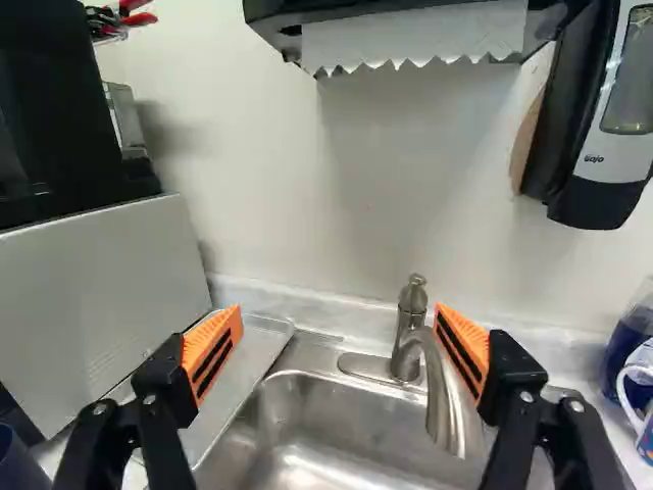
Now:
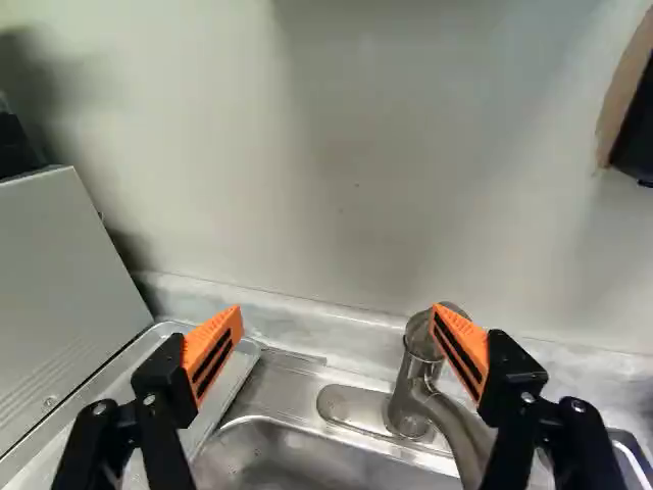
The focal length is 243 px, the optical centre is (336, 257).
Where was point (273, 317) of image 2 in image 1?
[304, 305]
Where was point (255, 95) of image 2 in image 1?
[307, 154]
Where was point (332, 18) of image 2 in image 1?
[355, 116]
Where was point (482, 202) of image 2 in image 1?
[447, 218]
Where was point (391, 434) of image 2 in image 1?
[393, 381]
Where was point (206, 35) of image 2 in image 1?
[280, 120]
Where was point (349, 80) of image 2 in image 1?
[364, 147]
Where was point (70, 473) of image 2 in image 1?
on the gripper
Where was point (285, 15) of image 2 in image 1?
[328, 113]
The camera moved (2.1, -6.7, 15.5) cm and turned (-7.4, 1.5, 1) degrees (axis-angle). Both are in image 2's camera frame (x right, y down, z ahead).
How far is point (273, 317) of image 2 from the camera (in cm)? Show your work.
In image 1: (304, 305)
Lens distortion: small
Without the rotation = (304, 305) rotated by (7.4, -1.5, -1) degrees = (299, 274)
Shift in y = 274 - 317 = -43 px
Pixels from centre = 274 - 257 = 17 px
Depth = (focal length × move down - pixels from centre × move ahead) / shift = (243 × (-6.7) - 17 × 15.5) / (-43) = (-1628.1 - 263.5) / (-43) = -1891.6 / (-43) = 44.0 cm
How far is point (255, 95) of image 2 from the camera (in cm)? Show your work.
In image 1: (307, 154)
Lens distortion: small
Without the rotation = (307, 154) rotated by (7.4, -1.5, -1) degrees = (296, 115)
Shift in x = 296 - 255 = 41 px
Pixels from centre = 296 - 336 = -40 px
Depth = (focal length × move right - pixels from centre × move ahead) / shift = (243 × 2.1 - (-40) × 15.5) / 41 = (510.3 - (-620)) / 41 = 1130.3 / 41 = 27.6 cm
